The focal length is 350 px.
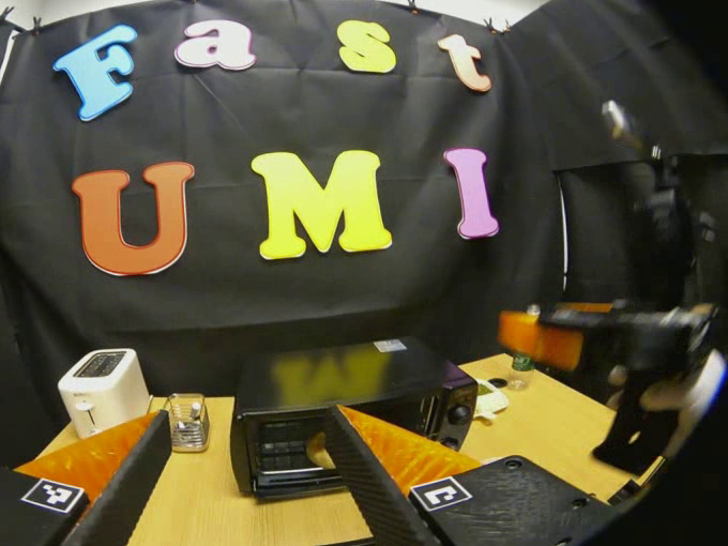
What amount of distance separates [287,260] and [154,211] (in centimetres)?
32.3

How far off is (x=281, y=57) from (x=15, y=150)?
72.4 cm

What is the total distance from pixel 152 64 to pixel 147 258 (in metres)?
0.56

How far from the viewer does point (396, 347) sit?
545 millimetres

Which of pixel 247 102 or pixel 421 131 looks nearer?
pixel 247 102

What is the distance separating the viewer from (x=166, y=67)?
58.5cm

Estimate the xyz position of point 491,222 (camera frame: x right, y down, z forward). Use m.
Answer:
(0.379, -0.157, 0.933)

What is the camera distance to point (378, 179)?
81.4 cm

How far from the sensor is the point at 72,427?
41.4 cm

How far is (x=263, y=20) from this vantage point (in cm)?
66.0

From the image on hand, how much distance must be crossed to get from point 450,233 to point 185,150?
68.9cm

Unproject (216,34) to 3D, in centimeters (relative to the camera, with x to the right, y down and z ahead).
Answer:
(-31.5, -71.5, 62.5)

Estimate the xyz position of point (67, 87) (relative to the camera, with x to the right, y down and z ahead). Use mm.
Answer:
(-682, -552, 484)

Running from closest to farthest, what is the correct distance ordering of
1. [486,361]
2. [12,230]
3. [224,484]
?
[224,484] < [12,230] < [486,361]

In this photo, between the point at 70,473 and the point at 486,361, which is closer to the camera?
the point at 70,473

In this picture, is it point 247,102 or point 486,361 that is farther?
point 486,361

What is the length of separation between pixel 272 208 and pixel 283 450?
0.55 m

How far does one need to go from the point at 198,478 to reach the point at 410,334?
0.61 metres

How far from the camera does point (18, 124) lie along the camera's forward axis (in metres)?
0.42

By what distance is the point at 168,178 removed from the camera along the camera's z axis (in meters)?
0.63

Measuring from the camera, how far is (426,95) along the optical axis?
84.3 centimetres

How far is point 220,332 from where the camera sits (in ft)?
2.25

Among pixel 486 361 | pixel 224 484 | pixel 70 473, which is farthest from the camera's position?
pixel 486 361
